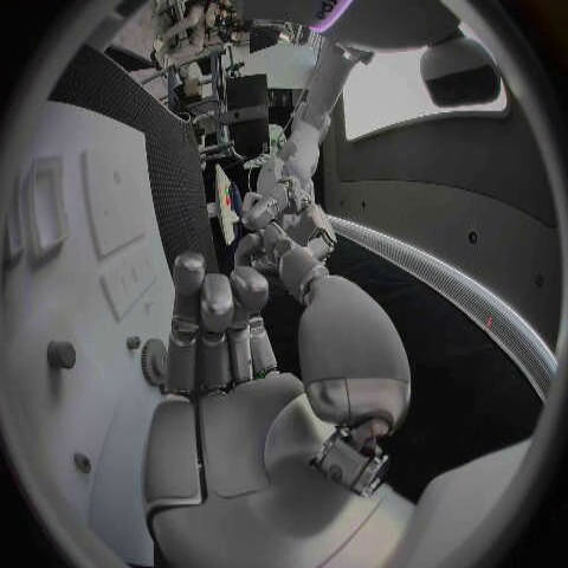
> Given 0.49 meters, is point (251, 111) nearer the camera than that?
no
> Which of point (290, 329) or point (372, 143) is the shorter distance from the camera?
Point (290, 329), it seems.
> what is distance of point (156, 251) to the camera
Approximately 0.25 meters.
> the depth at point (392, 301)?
1.22 meters, roughly.
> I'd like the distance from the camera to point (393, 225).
Point (393, 225) sits about 1.53 meters away.
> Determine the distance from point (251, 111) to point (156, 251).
About 1.14 meters apart.
